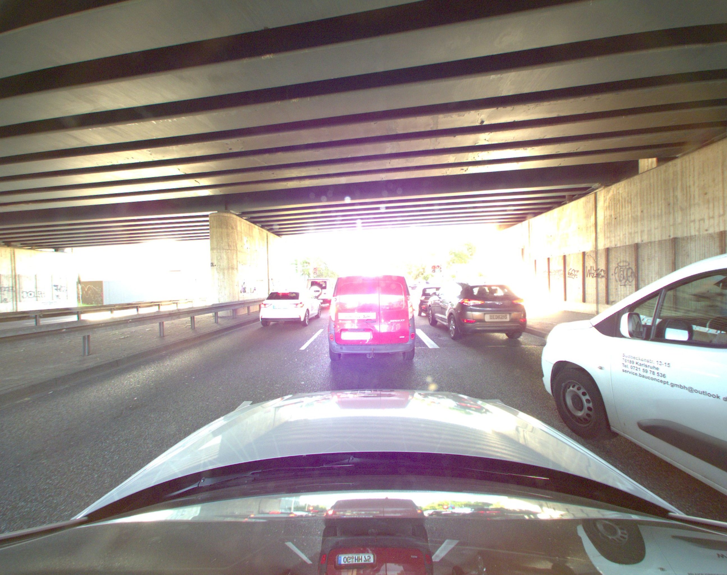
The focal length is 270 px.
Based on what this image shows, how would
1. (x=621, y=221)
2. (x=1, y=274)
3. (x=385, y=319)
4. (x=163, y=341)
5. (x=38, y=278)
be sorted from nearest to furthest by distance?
(x=385, y=319), (x=163, y=341), (x=621, y=221), (x=1, y=274), (x=38, y=278)

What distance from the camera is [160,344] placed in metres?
6.55

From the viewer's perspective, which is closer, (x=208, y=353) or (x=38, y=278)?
(x=208, y=353)

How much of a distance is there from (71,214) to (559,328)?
862 inches

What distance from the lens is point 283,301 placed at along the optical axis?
9.94 metres

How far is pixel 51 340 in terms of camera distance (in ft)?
15.2

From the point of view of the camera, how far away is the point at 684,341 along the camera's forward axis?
189cm

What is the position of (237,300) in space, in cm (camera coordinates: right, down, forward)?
(-619, 68, 1280)

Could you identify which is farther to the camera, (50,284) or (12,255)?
(50,284)

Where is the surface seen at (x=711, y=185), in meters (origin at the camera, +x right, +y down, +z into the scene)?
(8.49, -2.45, 6.74)

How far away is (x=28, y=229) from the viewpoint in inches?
643

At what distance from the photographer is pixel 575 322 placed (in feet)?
9.35

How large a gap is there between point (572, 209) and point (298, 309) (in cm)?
1191

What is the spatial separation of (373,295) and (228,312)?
9.80m

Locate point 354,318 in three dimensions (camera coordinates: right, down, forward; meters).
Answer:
(-0.27, 0.61, 5.19)

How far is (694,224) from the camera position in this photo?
7106 mm

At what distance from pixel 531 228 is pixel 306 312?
1240 cm

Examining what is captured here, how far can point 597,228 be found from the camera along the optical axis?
10.2 metres

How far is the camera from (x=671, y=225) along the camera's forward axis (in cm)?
765

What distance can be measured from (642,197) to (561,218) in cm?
359

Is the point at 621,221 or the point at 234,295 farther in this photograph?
the point at 234,295

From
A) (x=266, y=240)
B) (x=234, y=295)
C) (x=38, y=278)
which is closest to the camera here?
(x=234, y=295)

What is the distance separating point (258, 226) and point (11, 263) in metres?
20.1
